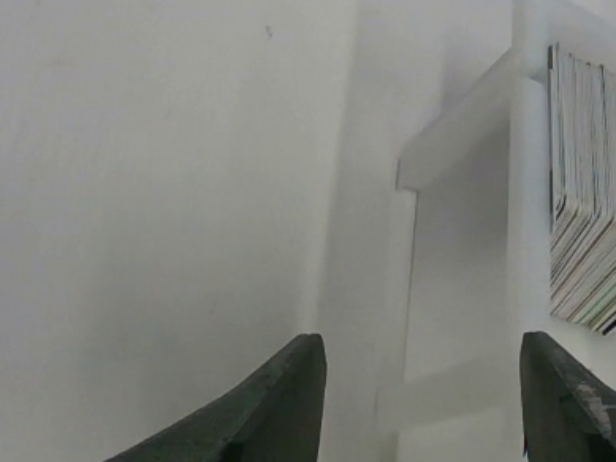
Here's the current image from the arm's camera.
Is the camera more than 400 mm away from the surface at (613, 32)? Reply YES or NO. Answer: NO.
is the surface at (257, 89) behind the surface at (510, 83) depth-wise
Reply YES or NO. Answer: YES.
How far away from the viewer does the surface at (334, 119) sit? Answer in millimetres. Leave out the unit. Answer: 255
